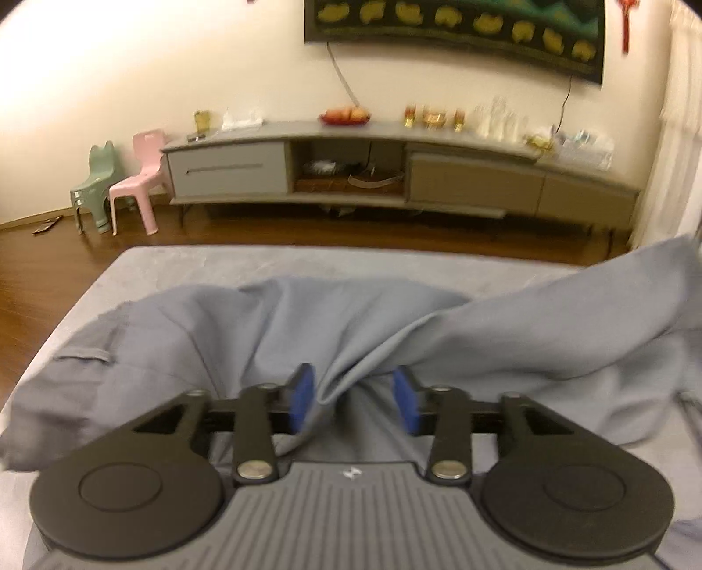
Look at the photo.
Relative to the camera, the surface at column 443, row 32 sits at a depth of 105cm.
The range from the camera to the surface at column 454, row 94 is 133cm.
In camera coordinates, the surface at column 579, row 176 has a depth of 114cm.
Out of the surface at column 131, row 286 and the surface at column 254, row 48, the one further from the camera is the surface at column 254, row 48.
The surface at column 131, row 286 and the surface at column 454, row 94 sit about 157cm from each other.
The camera sees the surface at column 365, row 36 at a depth of 112cm.
The surface at column 281, row 228 sits 151cm from the camera.
